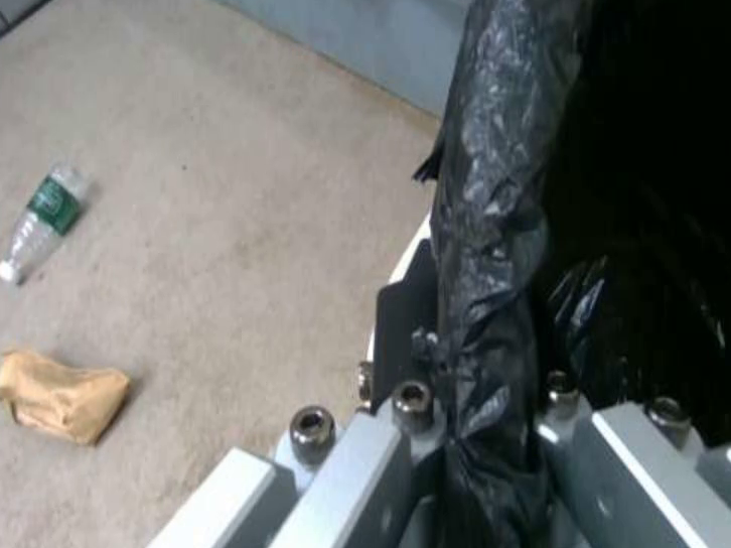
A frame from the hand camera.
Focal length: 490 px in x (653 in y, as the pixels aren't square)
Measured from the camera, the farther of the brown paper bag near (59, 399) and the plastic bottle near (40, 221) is the plastic bottle.
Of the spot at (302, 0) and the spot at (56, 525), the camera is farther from the spot at (302, 0).
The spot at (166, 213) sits 80.7 cm from the camera.
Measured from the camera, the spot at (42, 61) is 127.2 cm away.
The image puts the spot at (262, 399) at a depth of 56.5 cm.
